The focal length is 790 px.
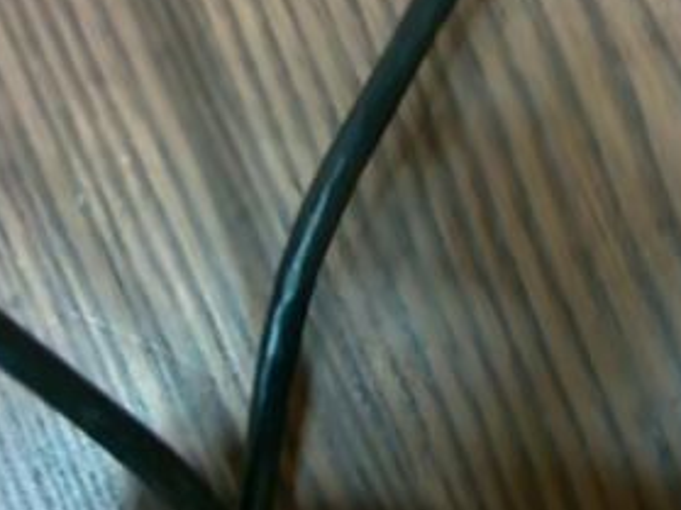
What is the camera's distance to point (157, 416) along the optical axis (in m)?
0.112

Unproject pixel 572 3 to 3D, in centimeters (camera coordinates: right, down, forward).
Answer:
(2.9, -3.1, 9.7)

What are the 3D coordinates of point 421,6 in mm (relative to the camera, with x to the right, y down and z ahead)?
(10, -31, 99)

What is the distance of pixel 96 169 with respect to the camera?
0.115 m

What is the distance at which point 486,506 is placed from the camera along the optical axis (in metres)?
0.100

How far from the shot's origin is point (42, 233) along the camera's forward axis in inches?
4.60

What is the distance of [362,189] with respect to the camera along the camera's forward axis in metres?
0.104

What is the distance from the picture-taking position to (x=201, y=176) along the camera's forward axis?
0.362 ft

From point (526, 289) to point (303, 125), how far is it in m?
0.036

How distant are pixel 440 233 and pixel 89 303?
0.051m

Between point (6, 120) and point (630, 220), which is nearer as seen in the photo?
point (630, 220)

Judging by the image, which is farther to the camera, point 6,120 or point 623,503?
point 6,120

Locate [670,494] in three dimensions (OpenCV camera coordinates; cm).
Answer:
(4.1, 3.0, 9.4)

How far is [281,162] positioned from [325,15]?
2.0cm

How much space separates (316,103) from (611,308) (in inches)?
1.83

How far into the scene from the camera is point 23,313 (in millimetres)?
118

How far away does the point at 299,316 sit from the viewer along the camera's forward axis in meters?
0.104

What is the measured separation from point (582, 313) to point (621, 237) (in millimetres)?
11

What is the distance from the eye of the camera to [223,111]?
0.359 feet
